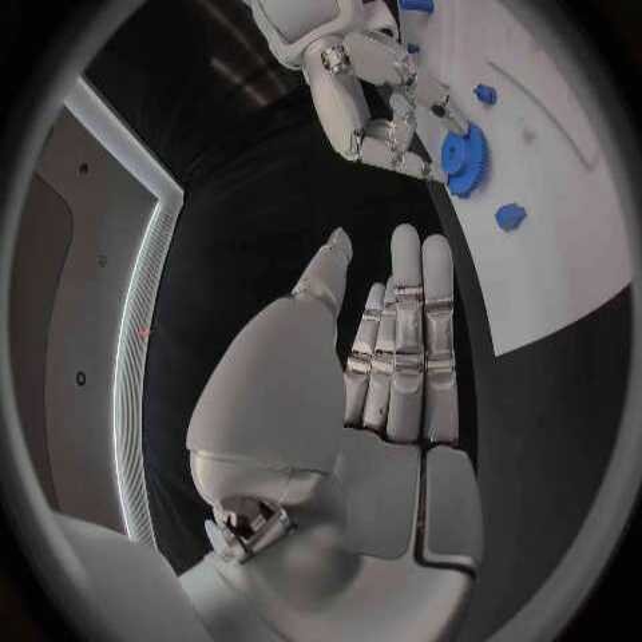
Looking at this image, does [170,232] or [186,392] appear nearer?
[186,392]

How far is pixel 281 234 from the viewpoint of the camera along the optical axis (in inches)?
33.03

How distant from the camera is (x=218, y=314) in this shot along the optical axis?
0.78m

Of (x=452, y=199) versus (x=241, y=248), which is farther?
(x=241, y=248)

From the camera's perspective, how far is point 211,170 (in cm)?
132.1

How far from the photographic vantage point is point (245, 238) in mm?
894

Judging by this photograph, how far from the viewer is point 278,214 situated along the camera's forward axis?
889mm

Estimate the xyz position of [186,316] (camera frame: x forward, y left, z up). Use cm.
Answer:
(83.0, 75.1, 1.9)

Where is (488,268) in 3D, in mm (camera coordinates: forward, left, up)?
(149, -178, 46)

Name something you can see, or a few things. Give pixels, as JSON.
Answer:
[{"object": "gear", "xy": [464, 157]}]

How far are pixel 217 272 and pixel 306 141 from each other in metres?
0.95

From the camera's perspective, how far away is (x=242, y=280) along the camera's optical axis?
2.647 feet

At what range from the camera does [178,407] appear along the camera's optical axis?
2.204ft

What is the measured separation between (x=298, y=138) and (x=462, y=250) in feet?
4.67

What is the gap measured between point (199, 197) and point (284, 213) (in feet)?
3.38

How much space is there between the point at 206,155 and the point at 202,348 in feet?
4.79

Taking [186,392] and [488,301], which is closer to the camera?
[488,301]

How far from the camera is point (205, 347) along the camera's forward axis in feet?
2.43
